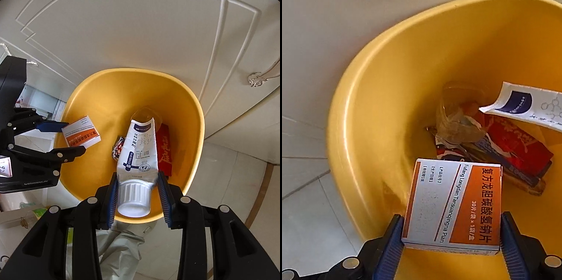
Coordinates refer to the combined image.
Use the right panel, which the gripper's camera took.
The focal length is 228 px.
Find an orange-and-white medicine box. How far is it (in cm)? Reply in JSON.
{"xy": [454, 211], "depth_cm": 11.2}
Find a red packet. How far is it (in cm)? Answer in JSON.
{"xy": [516, 145], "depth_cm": 27.7}
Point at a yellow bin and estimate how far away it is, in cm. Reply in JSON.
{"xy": [365, 126], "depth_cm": 14.1}
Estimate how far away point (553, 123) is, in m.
0.14
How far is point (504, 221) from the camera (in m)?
0.10
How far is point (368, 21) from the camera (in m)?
0.11
